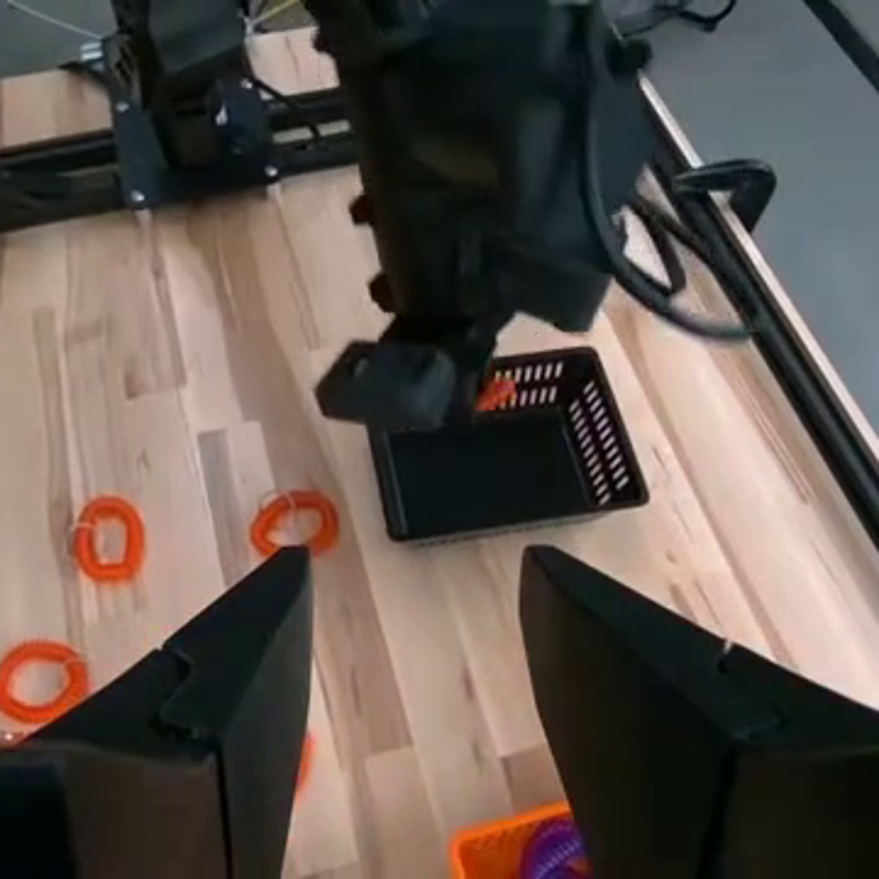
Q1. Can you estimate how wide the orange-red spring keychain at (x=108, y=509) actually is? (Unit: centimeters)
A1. I'd put it at 4.4cm.

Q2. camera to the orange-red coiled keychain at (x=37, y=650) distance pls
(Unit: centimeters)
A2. I'd estimate 47.3cm.

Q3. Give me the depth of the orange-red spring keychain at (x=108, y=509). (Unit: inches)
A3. It's roughly 20.4in from the lens.

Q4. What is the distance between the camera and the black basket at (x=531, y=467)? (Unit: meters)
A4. The black basket at (x=531, y=467) sits about 0.532m away.

